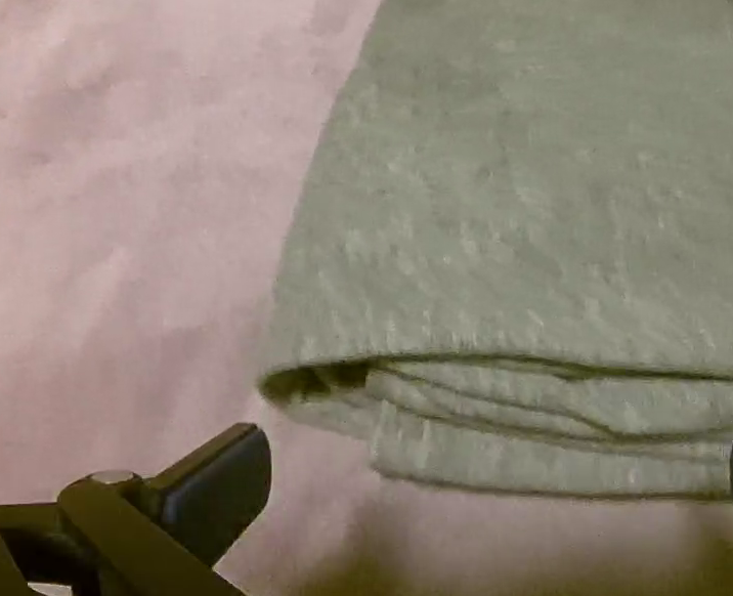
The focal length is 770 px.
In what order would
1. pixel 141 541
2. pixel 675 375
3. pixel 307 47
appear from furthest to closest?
pixel 307 47 > pixel 675 375 > pixel 141 541

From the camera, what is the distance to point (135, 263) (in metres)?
0.297

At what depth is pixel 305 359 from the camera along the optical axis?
0.216m

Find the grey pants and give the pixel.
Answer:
(659, 187)

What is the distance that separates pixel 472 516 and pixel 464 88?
0.144 m

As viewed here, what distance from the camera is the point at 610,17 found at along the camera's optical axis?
0.846 feet

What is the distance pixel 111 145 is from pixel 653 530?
0.277m

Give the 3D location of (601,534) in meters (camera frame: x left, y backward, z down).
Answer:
(-0.070, -0.217, 0.074)

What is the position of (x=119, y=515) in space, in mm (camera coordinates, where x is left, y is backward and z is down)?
(31, -88, 27)

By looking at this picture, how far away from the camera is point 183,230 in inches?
11.74

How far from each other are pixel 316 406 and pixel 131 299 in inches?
3.77

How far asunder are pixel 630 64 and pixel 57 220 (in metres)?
0.247

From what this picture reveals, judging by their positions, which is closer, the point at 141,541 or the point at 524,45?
the point at 141,541

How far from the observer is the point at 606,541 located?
0.707 feet

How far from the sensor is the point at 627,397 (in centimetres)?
19.6

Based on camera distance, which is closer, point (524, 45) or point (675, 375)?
point (675, 375)

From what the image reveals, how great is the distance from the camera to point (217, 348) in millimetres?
274

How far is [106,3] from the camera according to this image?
0.393 metres
